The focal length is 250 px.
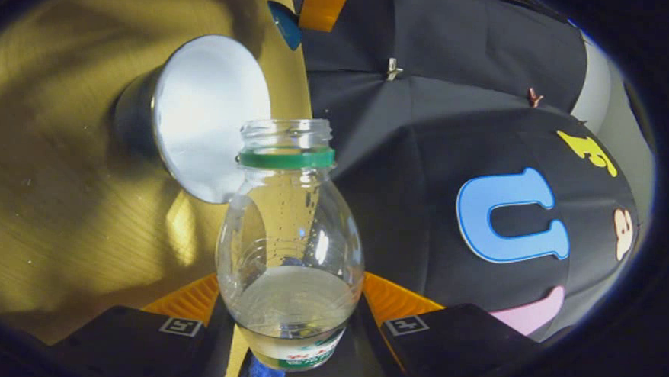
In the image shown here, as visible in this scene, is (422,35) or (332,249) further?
(422,35)

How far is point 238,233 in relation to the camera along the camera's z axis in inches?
3.40

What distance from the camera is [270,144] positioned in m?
0.081

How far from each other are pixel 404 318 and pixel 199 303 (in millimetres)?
88

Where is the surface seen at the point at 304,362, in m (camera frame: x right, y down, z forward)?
(-0.010, 0.106, 0.100)

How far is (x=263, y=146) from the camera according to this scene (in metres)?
0.082

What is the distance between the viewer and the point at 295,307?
0.288ft

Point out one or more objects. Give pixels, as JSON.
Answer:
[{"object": "water bottle", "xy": [289, 243]}]

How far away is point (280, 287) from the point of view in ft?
0.282

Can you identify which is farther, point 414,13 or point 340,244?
point 414,13

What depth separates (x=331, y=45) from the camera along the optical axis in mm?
612

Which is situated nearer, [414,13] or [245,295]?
[245,295]

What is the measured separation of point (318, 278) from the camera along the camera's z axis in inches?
3.50

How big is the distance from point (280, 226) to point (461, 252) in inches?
19.61

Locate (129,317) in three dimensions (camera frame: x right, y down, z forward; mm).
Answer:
(-72, 57, 54)

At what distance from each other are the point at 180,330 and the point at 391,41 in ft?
2.384

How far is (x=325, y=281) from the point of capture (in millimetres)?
90

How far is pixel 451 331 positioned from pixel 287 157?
0.095 m
